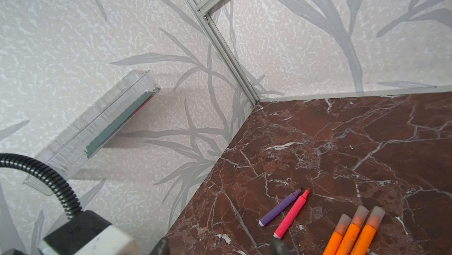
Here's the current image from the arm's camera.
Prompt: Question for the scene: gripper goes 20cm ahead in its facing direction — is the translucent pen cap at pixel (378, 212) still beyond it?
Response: No

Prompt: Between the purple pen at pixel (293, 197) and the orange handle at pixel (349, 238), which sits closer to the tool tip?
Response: orange handle

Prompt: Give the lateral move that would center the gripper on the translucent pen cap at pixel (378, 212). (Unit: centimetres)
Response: 26.9 right

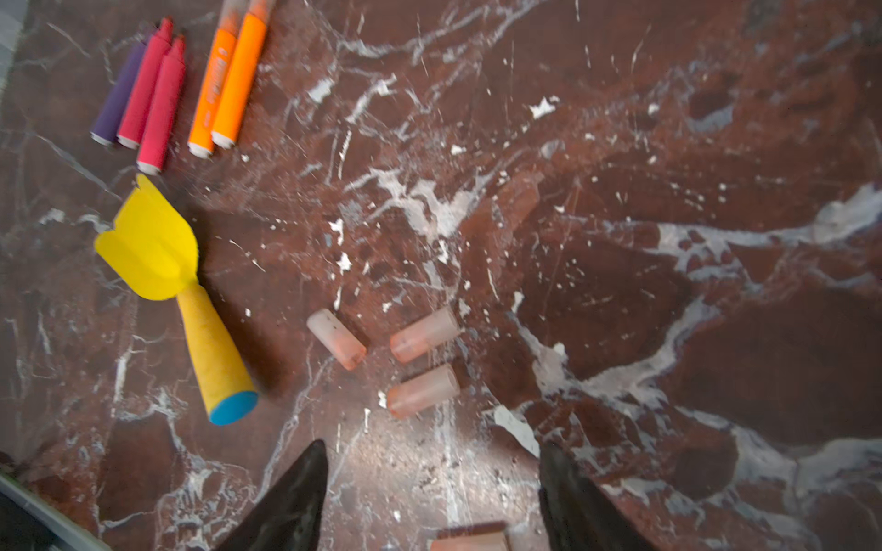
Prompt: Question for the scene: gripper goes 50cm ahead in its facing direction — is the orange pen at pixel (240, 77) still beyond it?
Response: No

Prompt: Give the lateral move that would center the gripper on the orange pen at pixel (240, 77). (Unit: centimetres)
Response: 14.5 left

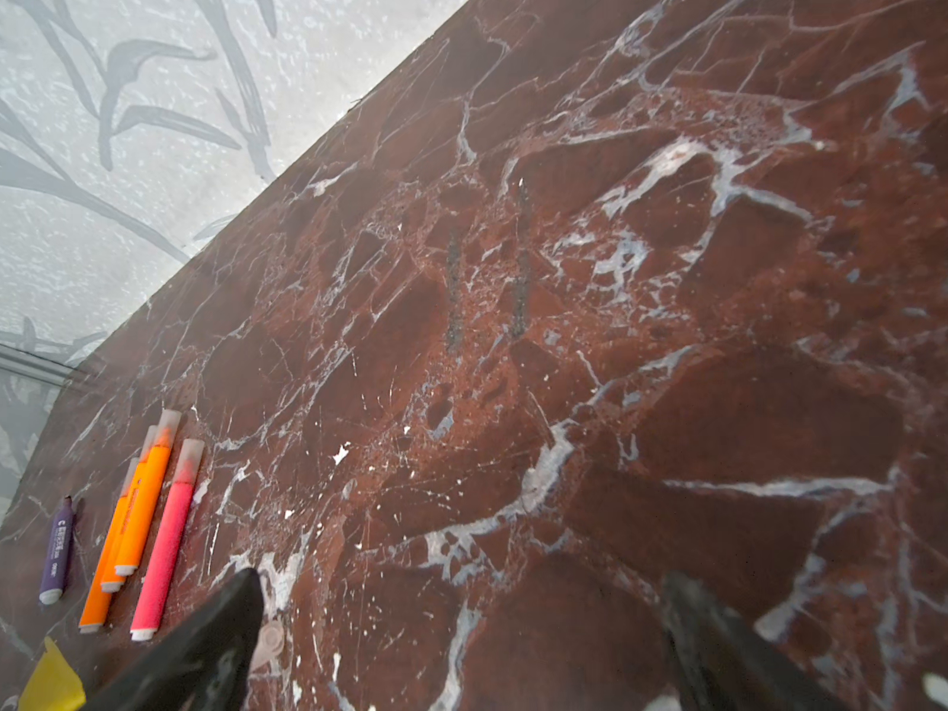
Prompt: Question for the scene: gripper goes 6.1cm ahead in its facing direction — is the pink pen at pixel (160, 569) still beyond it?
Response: Yes

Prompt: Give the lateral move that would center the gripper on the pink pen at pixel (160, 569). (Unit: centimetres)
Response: 21.1 left

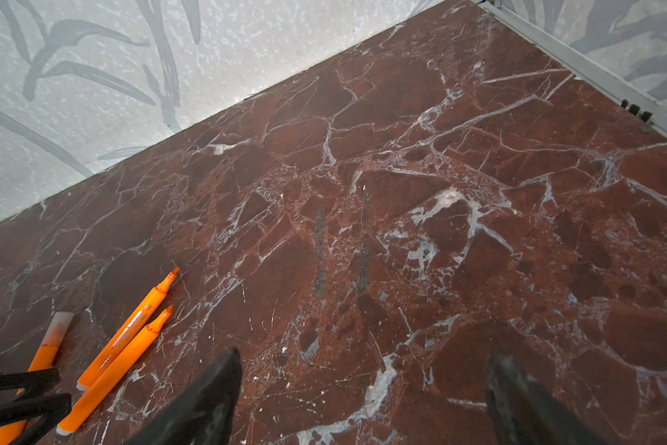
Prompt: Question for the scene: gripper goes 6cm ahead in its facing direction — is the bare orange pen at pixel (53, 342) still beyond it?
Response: Yes

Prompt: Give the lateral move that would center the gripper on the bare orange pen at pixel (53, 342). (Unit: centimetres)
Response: 33.7 left

